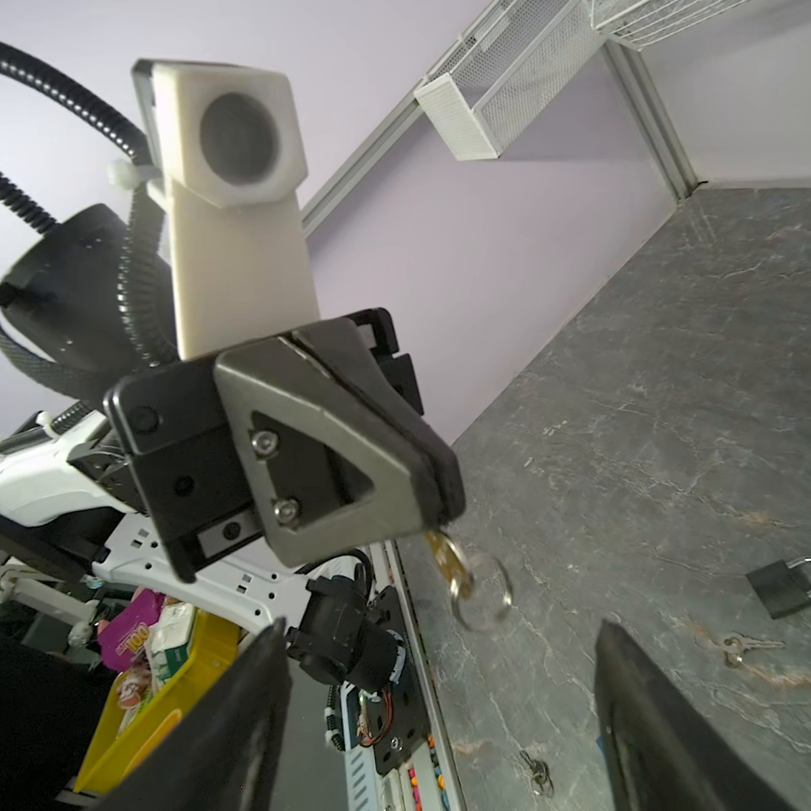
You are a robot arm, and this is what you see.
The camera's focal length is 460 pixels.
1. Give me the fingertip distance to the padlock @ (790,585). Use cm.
Right now, the padlock @ (790,585) is 35.4 centimeters from the gripper tips.
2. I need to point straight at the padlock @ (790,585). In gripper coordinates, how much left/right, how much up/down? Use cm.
Aligning the claw with the padlock @ (790,585) in the gripper frame takes 25.5 centimeters right and 17.8 centimeters down.
